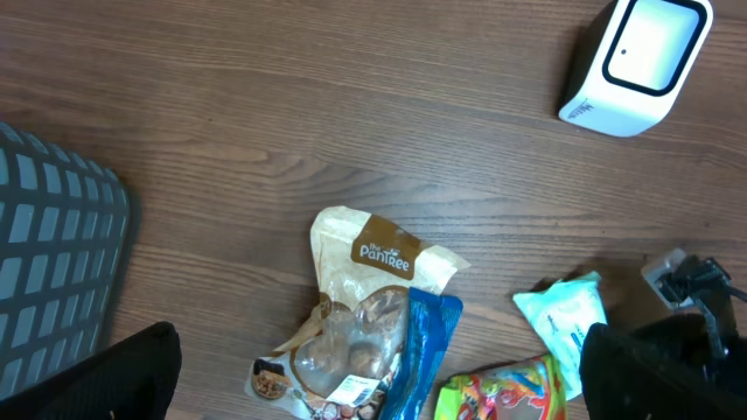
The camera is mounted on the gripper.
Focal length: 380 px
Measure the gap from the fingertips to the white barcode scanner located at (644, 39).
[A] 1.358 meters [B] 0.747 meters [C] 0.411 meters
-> [C] 0.411 meters
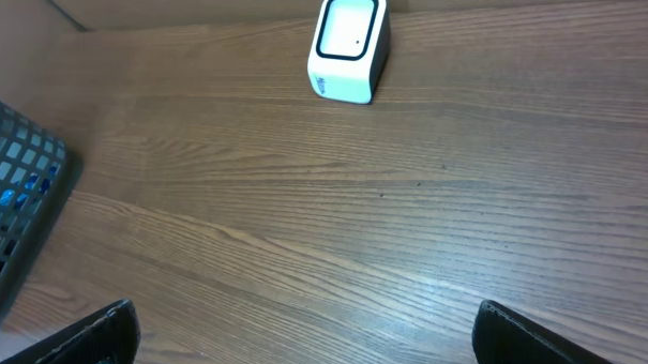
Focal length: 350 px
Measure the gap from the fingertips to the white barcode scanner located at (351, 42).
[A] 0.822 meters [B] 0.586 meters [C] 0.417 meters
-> [C] 0.417 meters
